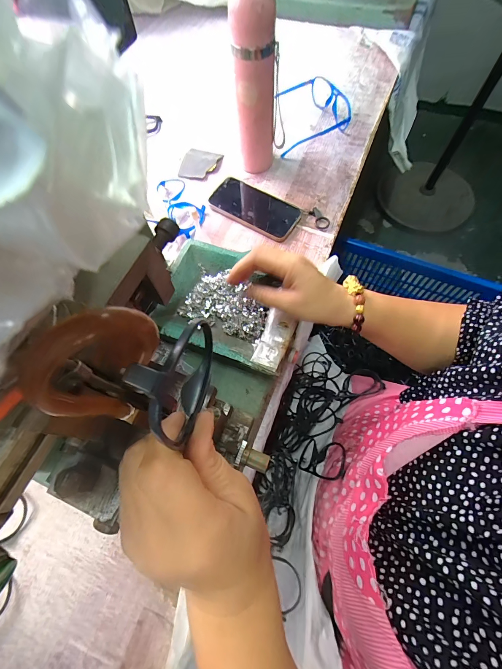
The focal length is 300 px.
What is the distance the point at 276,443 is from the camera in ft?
1.814

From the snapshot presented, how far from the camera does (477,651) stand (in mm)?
169

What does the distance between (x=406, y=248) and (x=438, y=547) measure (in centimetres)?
144.2

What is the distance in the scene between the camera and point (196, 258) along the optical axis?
0.430 metres

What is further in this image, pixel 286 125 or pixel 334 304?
pixel 286 125

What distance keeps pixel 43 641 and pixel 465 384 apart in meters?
0.507

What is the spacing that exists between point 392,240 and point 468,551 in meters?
1.451

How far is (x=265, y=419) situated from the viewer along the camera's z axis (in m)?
0.404

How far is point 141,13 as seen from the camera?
2.741ft

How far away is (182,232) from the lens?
1.697ft

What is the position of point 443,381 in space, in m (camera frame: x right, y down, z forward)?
(0.189, 0.046, 0.296)

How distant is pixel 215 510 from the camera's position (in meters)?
0.140

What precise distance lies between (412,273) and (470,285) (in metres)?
0.154

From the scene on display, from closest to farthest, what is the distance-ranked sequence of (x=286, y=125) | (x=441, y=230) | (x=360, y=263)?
(x=286, y=125) < (x=360, y=263) < (x=441, y=230)

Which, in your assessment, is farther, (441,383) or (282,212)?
(282,212)

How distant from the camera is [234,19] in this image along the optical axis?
0.390 meters

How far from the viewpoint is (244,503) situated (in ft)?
0.546

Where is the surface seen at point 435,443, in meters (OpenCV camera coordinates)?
(0.152, 0.090, 0.248)

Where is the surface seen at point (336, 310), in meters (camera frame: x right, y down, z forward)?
(0.093, -0.026, 0.326)

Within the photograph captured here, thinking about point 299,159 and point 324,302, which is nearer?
point 324,302

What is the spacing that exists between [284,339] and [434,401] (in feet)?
0.547

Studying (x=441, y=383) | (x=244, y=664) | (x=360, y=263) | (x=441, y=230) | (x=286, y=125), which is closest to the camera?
(x=244, y=664)

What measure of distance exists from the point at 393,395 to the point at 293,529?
0.870 ft
